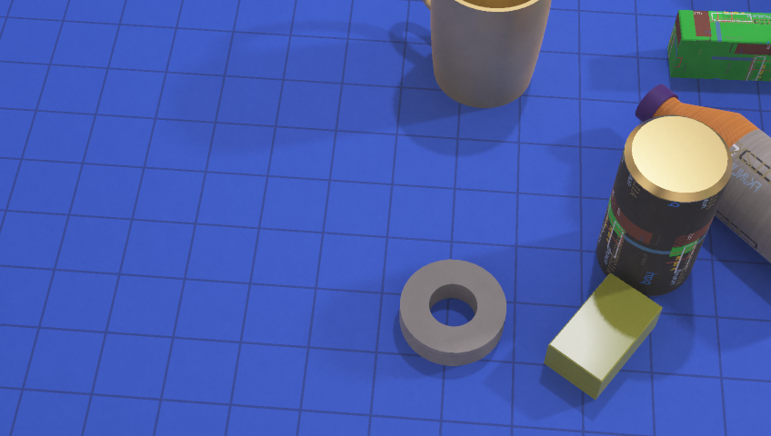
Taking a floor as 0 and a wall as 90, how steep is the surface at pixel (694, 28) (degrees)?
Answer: 0°
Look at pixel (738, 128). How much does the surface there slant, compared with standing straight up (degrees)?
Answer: 79°
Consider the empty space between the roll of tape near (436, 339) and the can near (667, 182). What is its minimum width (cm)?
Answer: 7.5 centimeters
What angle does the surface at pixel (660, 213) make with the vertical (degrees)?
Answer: 0°
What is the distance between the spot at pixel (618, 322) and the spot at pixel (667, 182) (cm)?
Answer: 10.6 centimeters
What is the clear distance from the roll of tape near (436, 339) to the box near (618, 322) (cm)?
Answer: 3.3 centimeters
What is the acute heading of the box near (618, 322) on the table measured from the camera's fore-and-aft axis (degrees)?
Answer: 39°
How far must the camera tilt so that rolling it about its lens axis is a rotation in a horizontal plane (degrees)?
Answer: 33°
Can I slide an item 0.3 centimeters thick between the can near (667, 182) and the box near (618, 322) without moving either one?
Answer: yes
